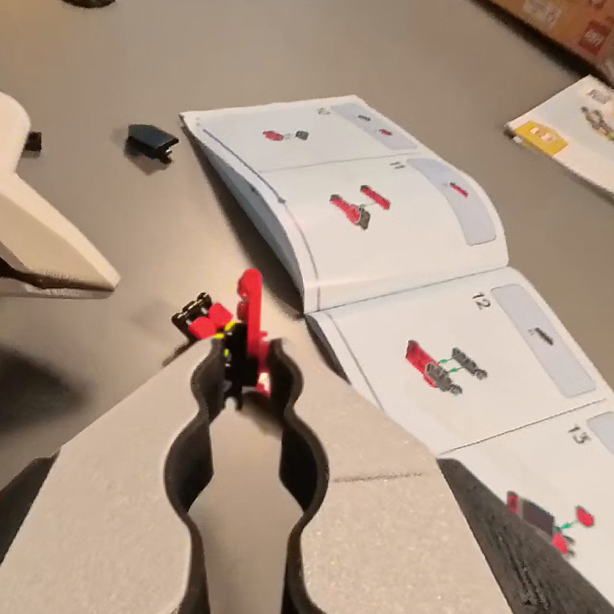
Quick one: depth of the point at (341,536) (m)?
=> 0.078 metres
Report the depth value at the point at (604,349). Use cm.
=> 25.9 centimetres
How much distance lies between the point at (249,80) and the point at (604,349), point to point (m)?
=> 0.219 metres
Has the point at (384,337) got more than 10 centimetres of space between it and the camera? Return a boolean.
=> true
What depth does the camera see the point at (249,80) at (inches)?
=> 13.2 inches
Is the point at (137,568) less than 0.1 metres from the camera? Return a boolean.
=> true
